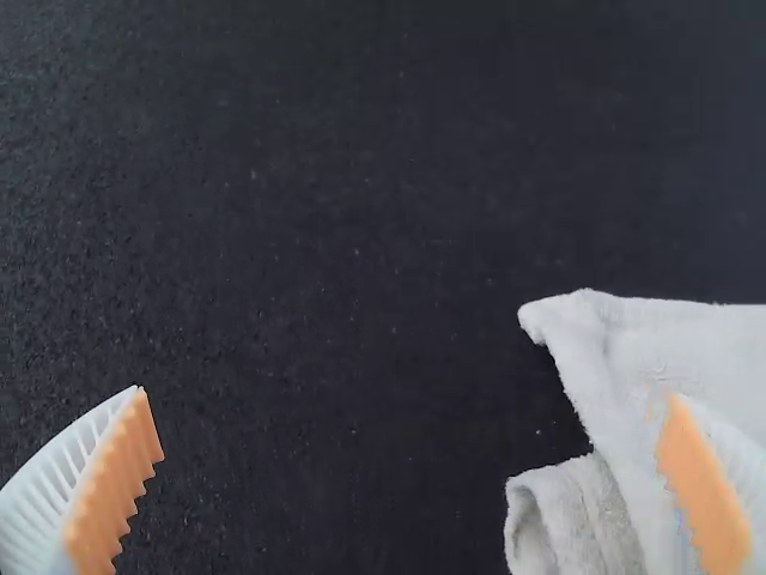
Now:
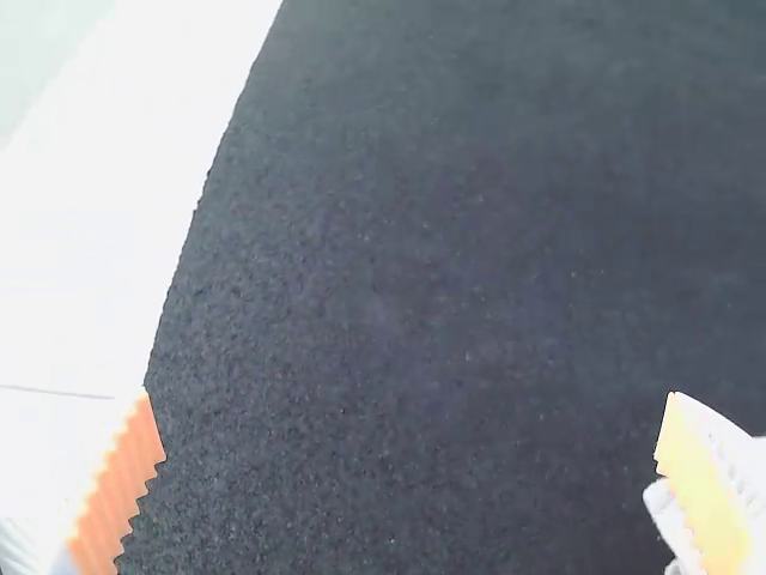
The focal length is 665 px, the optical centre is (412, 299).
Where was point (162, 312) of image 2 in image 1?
out of view
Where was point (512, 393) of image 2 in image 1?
[314, 224]
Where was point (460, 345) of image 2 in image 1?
[243, 160]
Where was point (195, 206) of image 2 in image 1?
out of view
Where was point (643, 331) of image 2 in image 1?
[497, 148]
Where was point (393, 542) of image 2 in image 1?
hidden
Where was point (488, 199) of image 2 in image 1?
out of view
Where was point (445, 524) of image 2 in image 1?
[223, 418]
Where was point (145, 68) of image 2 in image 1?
out of view
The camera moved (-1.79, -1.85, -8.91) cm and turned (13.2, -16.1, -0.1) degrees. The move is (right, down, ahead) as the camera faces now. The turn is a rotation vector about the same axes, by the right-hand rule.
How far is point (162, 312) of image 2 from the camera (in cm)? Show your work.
In image 1: out of view, so can't triangulate
Depth ≈ 35.6 cm
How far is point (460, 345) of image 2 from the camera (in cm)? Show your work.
In image 1: (243, 160)
Lens distortion: too large to triangulate
Depth ≈ 32.9 cm
